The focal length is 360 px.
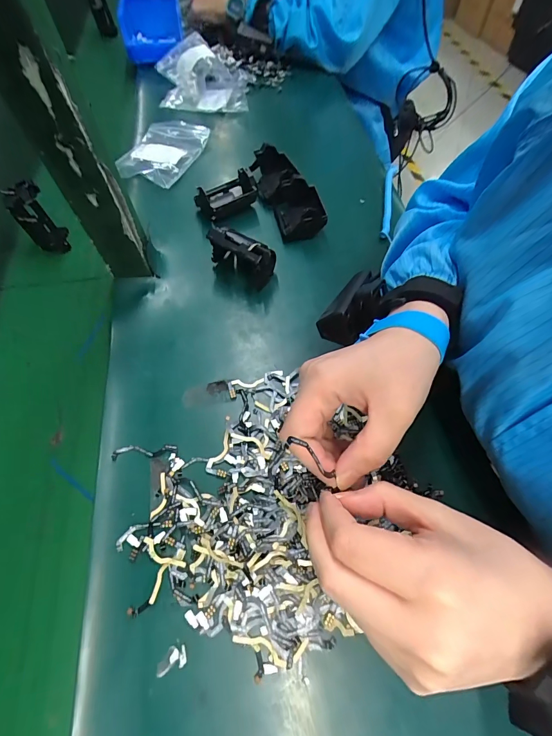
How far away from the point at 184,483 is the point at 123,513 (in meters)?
0.05

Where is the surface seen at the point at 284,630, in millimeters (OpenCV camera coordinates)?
(6, 176, 240)

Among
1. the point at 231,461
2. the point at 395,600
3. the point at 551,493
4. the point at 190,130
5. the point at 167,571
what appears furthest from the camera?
the point at 190,130

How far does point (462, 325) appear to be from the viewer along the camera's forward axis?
0.813 feet

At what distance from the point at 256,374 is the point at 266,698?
0.773 ft

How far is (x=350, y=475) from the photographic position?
206 millimetres

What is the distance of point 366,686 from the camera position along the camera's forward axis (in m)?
0.23

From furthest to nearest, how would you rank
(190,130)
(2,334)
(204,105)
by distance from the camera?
(204,105), (190,130), (2,334)

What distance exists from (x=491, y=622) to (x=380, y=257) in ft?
1.25

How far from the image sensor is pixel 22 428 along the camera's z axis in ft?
1.07

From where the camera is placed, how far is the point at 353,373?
0.20m

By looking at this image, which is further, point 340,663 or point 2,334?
point 2,334

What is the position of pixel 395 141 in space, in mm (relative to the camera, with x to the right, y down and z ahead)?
(319, -607, 957)

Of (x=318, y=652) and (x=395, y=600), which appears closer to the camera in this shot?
(x=395, y=600)

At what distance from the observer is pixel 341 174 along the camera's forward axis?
0.89 m

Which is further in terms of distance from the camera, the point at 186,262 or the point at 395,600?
the point at 186,262

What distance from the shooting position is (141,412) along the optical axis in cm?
32.4

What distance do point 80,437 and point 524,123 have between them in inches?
15.80

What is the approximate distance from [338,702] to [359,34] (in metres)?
0.91

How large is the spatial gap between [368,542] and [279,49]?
2.692 ft

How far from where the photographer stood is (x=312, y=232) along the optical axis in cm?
42.9

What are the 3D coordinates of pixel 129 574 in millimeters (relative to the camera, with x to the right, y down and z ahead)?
(-105, 148, 258)

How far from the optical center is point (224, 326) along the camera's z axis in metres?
0.37
